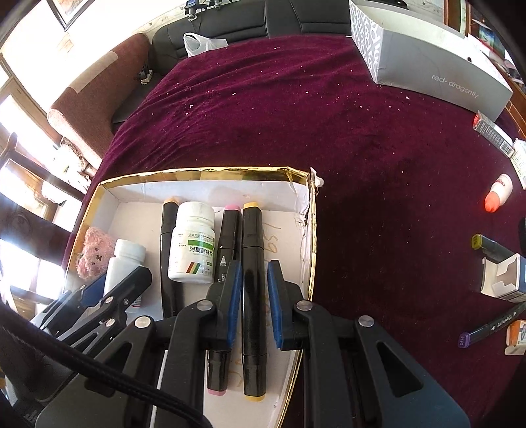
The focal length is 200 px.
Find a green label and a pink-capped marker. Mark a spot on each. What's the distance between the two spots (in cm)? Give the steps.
Green label: pixel (192, 243), depth: about 13.1 cm
Pink-capped marker: pixel (225, 250), depth: about 14.0 cm
Difference across the image: about 2.2 cm
Depth difference = 14.0 - 13.1 = 0.9 cm
Distance = sqrt(difference across the image^2 + depth difference^2) = sqrt(2.2^2 + 0.9^2) = 2.4 cm
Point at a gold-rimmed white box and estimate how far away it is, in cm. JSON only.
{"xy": [203, 173], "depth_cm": 14.8}
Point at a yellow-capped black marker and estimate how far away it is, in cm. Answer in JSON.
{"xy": [251, 283], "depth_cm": 12.7}
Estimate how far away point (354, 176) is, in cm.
15.6
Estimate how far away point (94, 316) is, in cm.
8.4
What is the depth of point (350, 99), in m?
0.197
